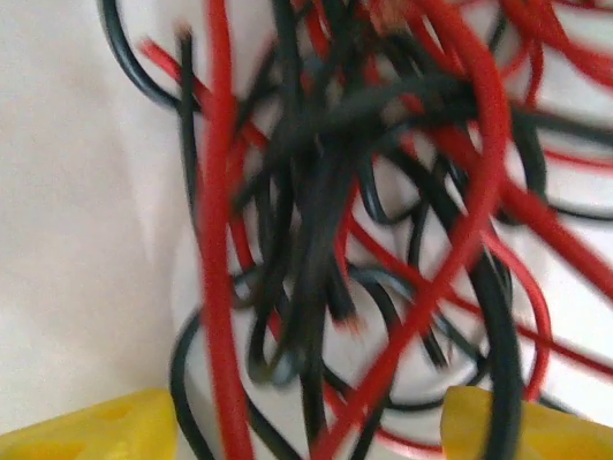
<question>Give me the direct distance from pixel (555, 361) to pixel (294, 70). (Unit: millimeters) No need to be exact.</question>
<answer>A string stretched from pixel (555, 361) to pixel (294, 70) would measure 94 mm.</answer>
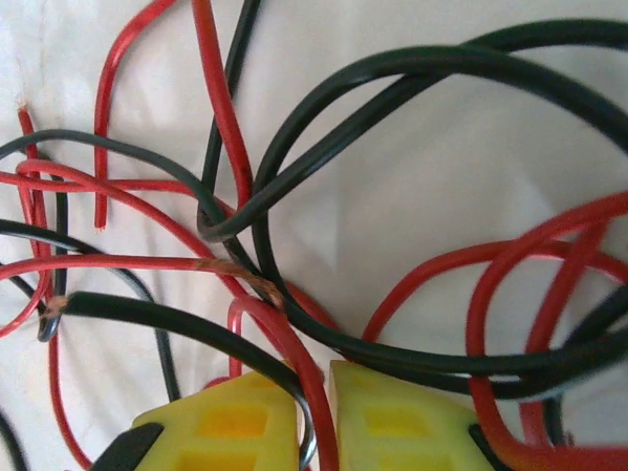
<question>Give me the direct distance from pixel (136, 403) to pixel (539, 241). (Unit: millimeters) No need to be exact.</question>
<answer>A string stretched from pixel (136, 403) to pixel (539, 241) would measure 144 mm.</answer>
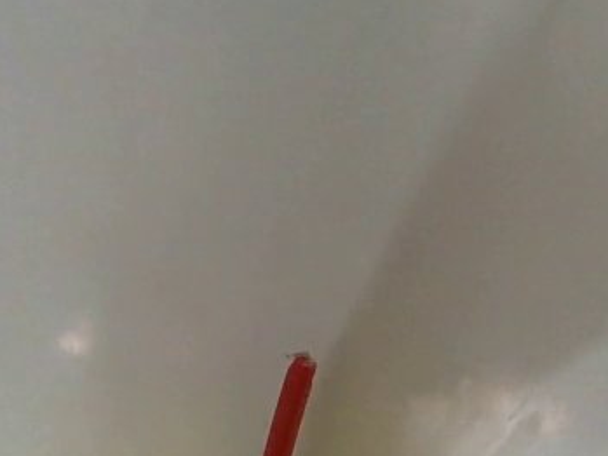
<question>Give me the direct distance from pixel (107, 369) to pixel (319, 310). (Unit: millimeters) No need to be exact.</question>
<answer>A string stretched from pixel (107, 369) to pixel (319, 310) would measure 28 mm.</answer>
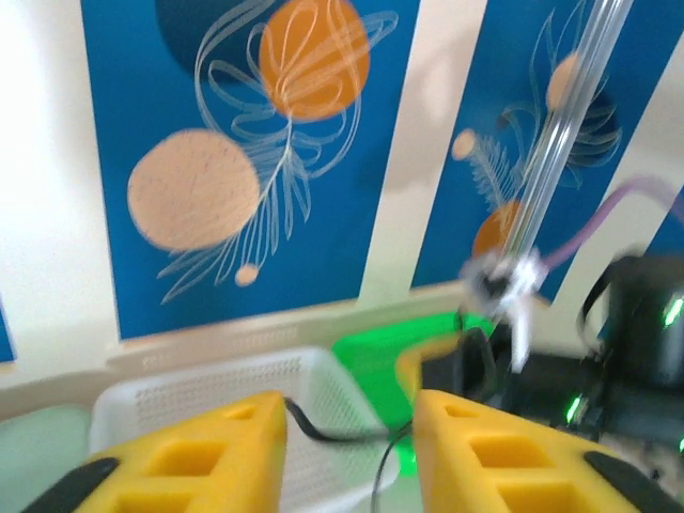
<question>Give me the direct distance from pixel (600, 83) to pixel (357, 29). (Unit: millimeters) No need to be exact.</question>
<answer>A string stretched from pixel (600, 83) to pixel (357, 29) would measure 512 mm.</answer>
